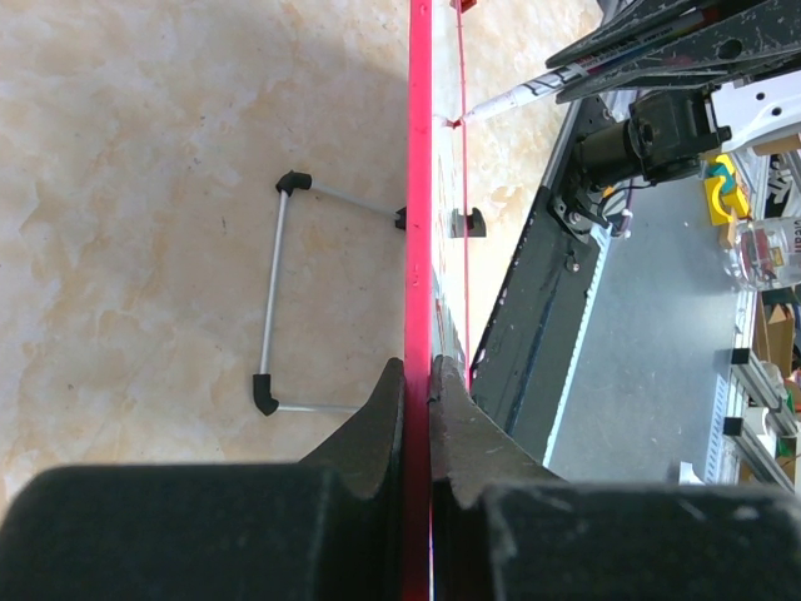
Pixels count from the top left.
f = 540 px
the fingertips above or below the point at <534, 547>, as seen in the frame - Above
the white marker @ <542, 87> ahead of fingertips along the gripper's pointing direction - 16.6cm
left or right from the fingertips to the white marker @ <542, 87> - Right
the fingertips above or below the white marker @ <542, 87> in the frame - Below
